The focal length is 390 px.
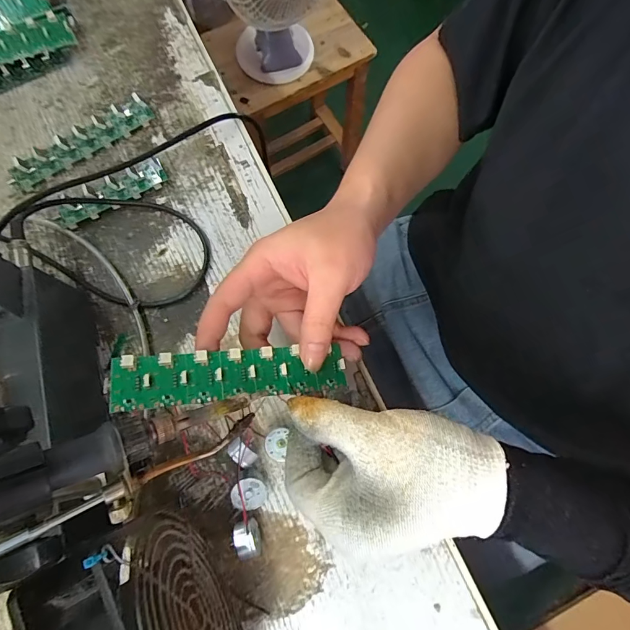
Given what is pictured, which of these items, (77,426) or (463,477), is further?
(77,426)

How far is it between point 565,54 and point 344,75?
25.32 inches

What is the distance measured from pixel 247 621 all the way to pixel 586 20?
424mm

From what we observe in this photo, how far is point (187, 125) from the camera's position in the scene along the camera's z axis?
1.201 ft

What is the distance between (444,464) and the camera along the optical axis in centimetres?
19.5

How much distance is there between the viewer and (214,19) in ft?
3.178

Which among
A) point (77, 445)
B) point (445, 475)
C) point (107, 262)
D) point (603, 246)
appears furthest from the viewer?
point (107, 262)

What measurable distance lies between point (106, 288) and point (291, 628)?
288 millimetres

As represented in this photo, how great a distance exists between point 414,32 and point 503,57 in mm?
1580

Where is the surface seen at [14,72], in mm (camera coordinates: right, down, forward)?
(-287, -232, 373)

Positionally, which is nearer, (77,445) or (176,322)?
(77,445)

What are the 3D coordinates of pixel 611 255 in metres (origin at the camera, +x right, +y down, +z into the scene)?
(0.185, -0.037, 0.244)

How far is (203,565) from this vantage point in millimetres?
248

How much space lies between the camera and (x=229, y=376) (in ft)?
0.776

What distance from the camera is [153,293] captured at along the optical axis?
325mm

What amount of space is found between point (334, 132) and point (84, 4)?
2.452 feet

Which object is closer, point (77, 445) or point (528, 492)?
point (77, 445)

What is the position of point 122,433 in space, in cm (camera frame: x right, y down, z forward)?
(-8.6, 5.3, 17.5)

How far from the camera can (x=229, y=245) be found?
335 mm

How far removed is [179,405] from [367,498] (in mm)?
114

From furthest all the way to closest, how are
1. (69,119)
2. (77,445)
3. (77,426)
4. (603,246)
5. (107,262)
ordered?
(69,119)
(107,262)
(77,426)
(603,246)
(77,445)

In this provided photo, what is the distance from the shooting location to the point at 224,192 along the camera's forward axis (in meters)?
0.347

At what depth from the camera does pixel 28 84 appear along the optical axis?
0.377m
